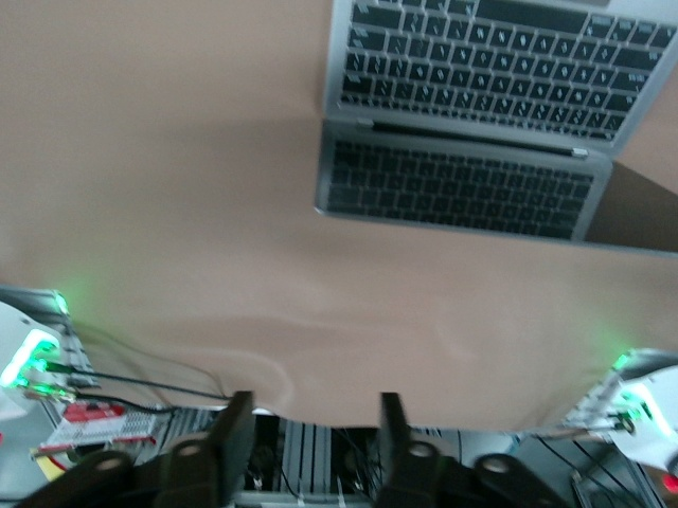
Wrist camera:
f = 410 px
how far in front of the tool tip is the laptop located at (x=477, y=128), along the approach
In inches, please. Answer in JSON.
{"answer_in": 9.7}

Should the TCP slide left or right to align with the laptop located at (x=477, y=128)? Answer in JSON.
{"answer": "right"}

